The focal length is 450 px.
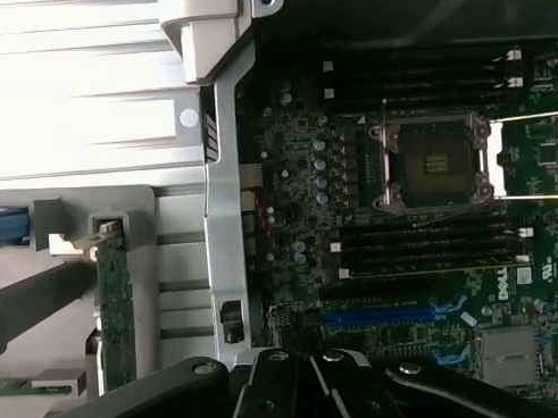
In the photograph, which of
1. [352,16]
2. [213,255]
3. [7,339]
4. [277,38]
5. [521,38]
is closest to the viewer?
[213,255]

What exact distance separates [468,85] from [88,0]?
314 mm

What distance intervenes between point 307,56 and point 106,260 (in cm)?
20.9

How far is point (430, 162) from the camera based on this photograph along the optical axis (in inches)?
13.80

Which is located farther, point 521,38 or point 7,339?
point 521,38

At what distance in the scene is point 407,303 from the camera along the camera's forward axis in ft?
1.18

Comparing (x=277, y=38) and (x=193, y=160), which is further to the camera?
(x=193, y=160)

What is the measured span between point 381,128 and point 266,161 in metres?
0.09

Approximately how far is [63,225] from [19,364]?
0.12 metres

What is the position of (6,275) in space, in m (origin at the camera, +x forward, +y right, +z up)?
(0.363, -0.225, -0.055)

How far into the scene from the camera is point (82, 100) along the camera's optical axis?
36.0 cm

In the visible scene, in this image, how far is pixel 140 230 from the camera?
1.171 ft

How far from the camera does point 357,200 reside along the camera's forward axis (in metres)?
0.35

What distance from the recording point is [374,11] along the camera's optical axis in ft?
0.87

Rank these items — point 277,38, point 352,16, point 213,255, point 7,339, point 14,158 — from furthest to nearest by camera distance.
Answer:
point 14,158 > point 277,38 > point 352,16 > point 7,339 > point 213,255

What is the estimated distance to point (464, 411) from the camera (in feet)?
0.30

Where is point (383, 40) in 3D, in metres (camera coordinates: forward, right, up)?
(0.327, 0.077, 0.125)

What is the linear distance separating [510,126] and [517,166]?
3.2 cm

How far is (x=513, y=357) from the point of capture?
360 mm

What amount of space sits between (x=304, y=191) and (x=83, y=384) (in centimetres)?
23.4

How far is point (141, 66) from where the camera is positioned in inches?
14.14

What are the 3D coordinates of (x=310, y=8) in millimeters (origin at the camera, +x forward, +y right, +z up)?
(226, 16, 103)

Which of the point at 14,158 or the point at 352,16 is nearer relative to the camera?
the point at 352,16
